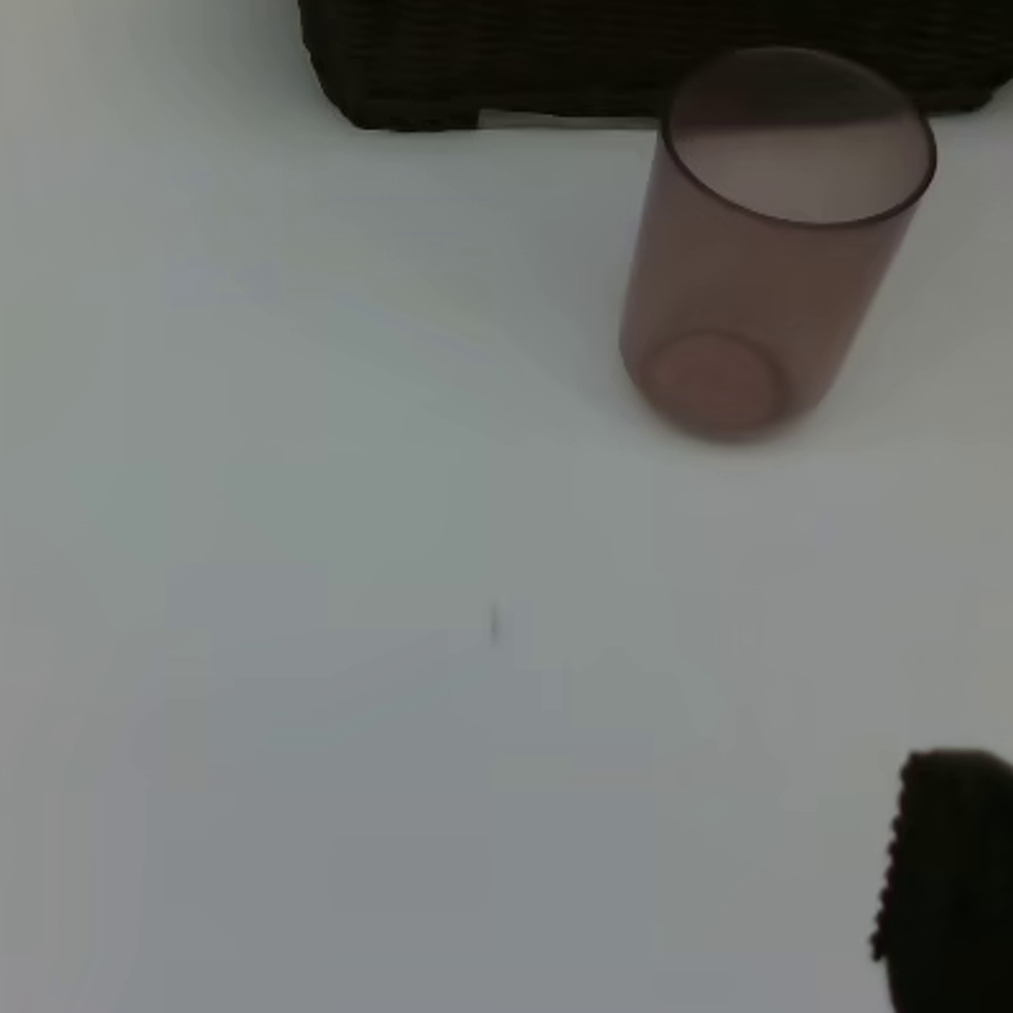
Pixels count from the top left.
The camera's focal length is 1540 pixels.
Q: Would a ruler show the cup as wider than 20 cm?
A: no
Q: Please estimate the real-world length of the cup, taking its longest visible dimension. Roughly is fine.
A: 11 cm
